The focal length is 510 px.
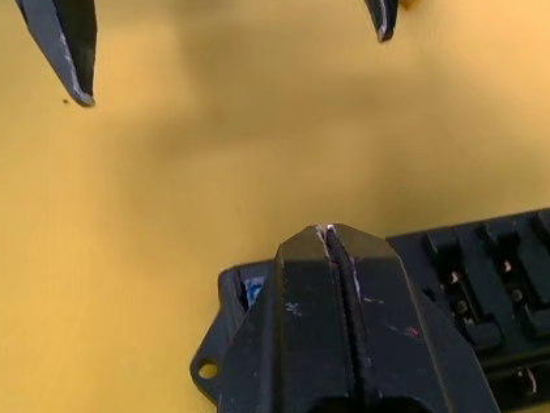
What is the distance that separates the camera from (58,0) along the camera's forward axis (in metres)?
0.12

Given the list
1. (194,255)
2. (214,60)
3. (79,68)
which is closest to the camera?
(79,68)

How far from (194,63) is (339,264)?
5.45 inches

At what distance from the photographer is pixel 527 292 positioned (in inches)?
4.87

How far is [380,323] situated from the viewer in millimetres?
65

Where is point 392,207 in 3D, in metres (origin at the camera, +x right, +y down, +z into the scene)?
(0.037, 0.000, 0.161)

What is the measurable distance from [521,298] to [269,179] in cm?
8.1

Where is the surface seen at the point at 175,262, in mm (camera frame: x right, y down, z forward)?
(-29, 16, 148)

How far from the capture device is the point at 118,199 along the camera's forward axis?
0.521 feet

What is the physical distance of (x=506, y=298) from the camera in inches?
4.79

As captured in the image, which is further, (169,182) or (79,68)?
(169,182)

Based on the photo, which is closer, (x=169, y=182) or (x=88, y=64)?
(x=88, y=64)

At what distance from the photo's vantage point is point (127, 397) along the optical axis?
128 millimetres

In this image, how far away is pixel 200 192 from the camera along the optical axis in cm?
16.1

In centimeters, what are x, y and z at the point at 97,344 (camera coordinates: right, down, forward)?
(-4.7, 3.6, 13.5)

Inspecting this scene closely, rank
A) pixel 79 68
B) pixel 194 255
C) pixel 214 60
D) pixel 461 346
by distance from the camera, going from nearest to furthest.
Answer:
pixel 461 346 → pixel 79 68 → pixel 194 255 → pixel 214 60

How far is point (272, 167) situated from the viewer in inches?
6.59

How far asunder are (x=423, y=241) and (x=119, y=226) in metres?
0.09

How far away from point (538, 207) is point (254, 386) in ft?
0.45

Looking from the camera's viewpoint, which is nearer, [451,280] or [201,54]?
[451,280]

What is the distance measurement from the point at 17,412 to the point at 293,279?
0.309 feet

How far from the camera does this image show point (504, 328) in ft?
0.39

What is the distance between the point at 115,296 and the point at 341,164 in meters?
0.08
